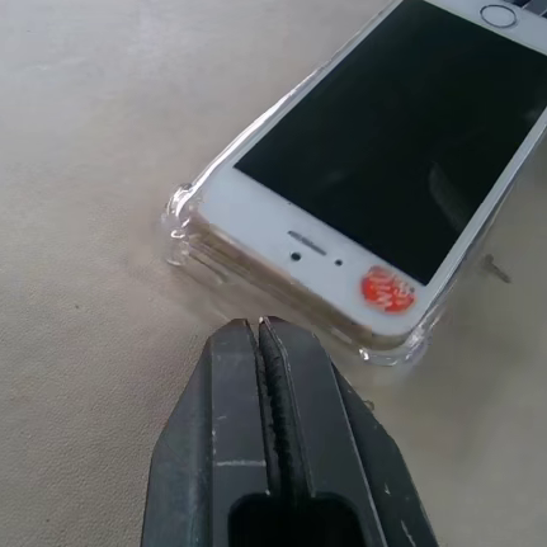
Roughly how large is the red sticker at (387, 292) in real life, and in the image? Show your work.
Real size ≈ 1.1 cm
Opposite edges: (364, 275), (408, 308)
Size in the image = √((408 - 364)² + (308 - 275)²) = 55 px
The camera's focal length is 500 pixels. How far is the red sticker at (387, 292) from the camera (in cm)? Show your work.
Distance from the camera = focal length × real size / size in the image = 500 × 1.1 / 55 = 10.0 cm
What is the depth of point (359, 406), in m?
0.068
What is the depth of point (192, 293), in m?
0.111
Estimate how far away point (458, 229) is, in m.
0.111
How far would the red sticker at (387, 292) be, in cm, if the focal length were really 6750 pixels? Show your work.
Distance from the camera = focal length × real size / size in the image = 6750 × 1.1 / 55 = 135.0 cm
